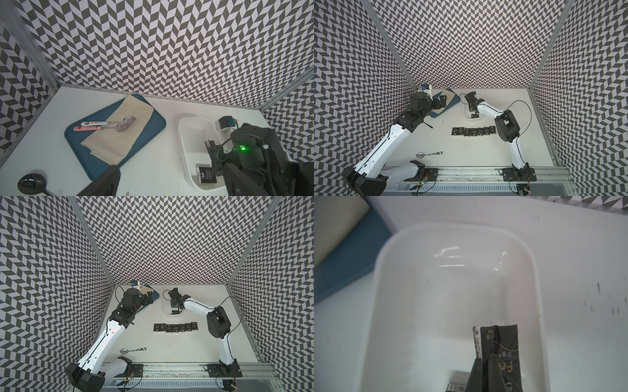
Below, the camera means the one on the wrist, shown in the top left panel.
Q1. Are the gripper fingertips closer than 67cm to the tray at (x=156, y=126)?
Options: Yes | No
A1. Yes

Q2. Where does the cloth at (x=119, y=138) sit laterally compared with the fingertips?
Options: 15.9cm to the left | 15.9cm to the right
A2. 15.9cm to the left

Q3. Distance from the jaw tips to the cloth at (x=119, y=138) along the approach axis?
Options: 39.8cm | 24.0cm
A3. 24.0cm

